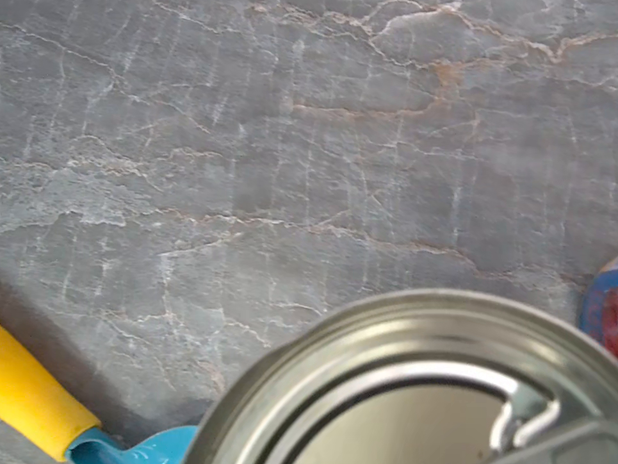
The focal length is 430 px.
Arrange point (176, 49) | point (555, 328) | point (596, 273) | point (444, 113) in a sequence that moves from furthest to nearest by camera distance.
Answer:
point (176, 49)
point (444, 113)
point (596, 273)
point (555, 328)

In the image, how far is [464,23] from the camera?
18.1 centimetres

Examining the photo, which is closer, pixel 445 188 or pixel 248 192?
pixel 445 188

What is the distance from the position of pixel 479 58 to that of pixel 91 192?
177mm

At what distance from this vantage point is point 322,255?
0.612ft

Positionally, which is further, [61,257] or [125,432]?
[61,257]

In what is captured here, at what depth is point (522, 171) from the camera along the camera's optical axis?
0.164m

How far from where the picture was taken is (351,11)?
19.8cm

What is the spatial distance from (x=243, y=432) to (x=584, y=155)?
161 mm

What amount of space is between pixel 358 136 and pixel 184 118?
78 mm

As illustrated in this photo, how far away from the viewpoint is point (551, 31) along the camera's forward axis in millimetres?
169

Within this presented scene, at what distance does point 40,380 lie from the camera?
0.203 metres

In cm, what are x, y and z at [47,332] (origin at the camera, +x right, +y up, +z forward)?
(-10.7, -4.2, 22.0)

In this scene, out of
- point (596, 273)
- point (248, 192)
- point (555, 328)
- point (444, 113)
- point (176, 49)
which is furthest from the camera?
point (176, 49)

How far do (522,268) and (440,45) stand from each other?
9.6cm

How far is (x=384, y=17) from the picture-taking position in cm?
19.3

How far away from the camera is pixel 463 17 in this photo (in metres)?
0.182

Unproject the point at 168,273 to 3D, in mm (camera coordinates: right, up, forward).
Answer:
(-56, -17, 207)

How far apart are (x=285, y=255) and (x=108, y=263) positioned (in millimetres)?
78

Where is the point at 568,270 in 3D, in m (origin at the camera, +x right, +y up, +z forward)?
(0.103, -0.014, 0.153)

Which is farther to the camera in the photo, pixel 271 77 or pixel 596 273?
pixel 271 77

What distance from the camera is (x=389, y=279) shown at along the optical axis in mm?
176

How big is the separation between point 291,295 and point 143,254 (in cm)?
6.7
